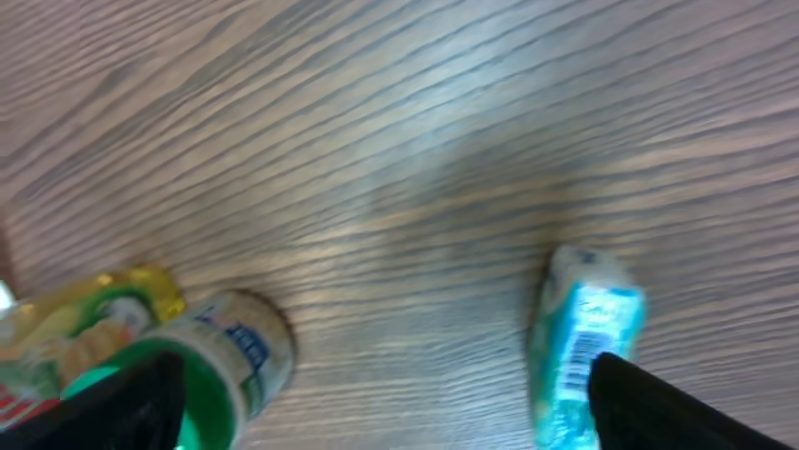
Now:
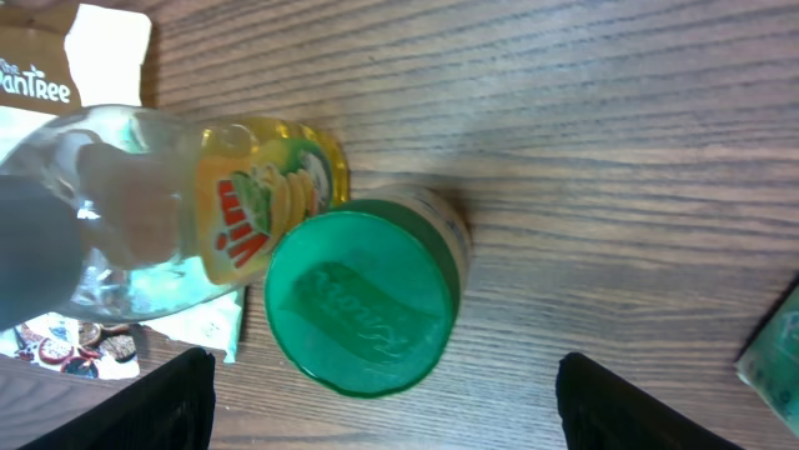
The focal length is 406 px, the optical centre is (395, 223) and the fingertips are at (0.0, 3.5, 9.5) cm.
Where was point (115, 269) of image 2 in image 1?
out of view
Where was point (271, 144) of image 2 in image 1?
[57, 314]
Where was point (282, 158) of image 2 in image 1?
[72, 321]
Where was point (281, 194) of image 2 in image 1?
[72, 355]
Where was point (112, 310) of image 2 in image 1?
out of view
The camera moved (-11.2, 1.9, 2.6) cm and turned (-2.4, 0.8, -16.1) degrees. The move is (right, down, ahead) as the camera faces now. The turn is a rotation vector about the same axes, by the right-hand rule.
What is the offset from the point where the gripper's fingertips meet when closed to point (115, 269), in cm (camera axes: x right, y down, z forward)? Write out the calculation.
Same point in image 1: out of view, so can't triangulate
Depth by eye ≈ 9.3 cm
Right of the camera = (x − centre x) × depth / focal length = (115 − 395) × 9.3 / 406 = -6.4 cm
Down from the camera = (y − centre y) × depth / focal length = (269 − 223) × 9.3 / 406 = 1.1 cm
Offset = (right, down, depth) − fingertips = (-6.4, 1.1, 9.3) − (0.0, 3.5, 9.5) = (-6.4, -2.4, -0.2) cm
Between the fingers? no
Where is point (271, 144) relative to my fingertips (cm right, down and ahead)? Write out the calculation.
Same point in image 1: (57, 314)
Lens distortion: small
With the camera's turn undone = (57, 314) rotated by (2.4, -0.8, 16.1) degrees = (39, 199)
Disparity in x = 39 − 271 = -232 px
Pixels from centre = 39 − 395 = -356 px
Depth = (focal length × move right − pixels from centre × move ahead) / disparity = (406 × (-11.2) − (-356) × 2.6) / (-232) = (-4547.2 − (-925.6)) / (-232) = -3621.6 / (-232) = 15.6 cm
Right of the camera = (x − centre x) × depth / focal length = (271 − 395) × 15.6 / 406 = -4.8 cm
Down from the camera = (y − centre y) × depth / focal length = (144 − 223) × 15.6 / 406 = -3.0 cm
Offset = (right, down, depth) − fingertips = (-4.8, -3.0, 15.6) − (0.0, 3.5, 9.5) = (-4.8, -6.5, 6.1) cm
Between the fingers? no
